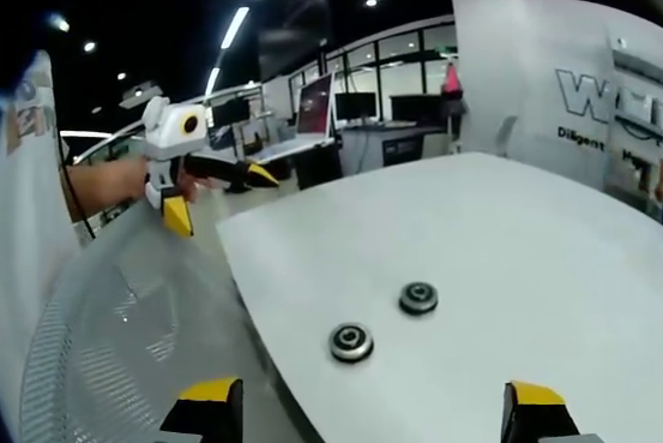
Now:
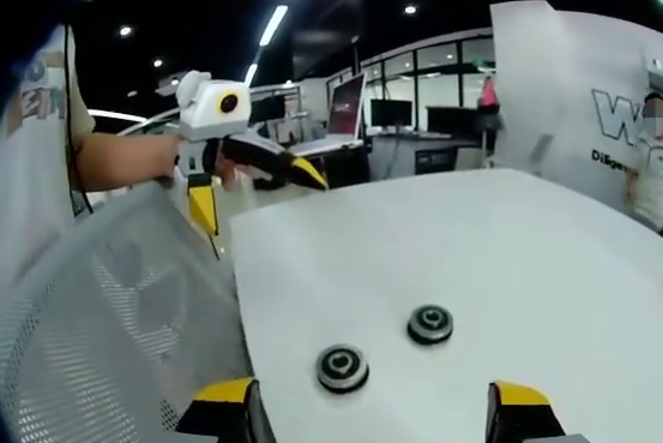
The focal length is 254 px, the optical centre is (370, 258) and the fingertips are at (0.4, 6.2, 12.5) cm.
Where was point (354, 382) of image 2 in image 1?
[362, 352]
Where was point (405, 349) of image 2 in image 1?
[399, 320]
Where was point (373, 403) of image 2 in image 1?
[381, 368]
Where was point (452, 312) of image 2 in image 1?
[436, 286]
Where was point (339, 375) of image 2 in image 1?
[350, 347]
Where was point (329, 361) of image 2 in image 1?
[339, 337]
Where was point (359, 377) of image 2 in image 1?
[366, 348]
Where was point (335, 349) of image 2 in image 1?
[343, 327]
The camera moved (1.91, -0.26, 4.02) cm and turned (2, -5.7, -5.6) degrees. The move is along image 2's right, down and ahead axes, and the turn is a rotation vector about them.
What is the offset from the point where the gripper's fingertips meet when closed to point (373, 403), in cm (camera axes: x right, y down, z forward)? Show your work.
Same point in image 1: (381, 368)
Lens distortion: too large to triangulate
Depth: about 17.7 cm
Right of the camera: about 0.3 cm
Down from the camera: about 11.4 cm
From the fingertips = (right, down, depth) - fingertips = (0.3, 11.4, 17.7) - (0.4, 6.2, 12.5) = (-0.1, 5.2, 5.2) cm
Between the fingers? no
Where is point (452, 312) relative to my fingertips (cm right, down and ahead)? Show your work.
Same point in image 1: (436, 286)
Lens distortion: small
Corrected for the turn = (436, 286) rotated by (-2, 5.7, 5.6) degrees = (461, 304)
Parallax in x = 461 - 452 = 9 px, too small to triangulate
Depth: about 26.2 cm
Right of the camera: about 8.9 cm
Down from the camera: about 5.9 cm
From the fingertips = (right, down, depth) - fingertips = (8.9, 5.9, 26.2) - (0.4, 6.2, 12.5) = (8.5, -0.3, 13.7) cm
Between the fingers? no
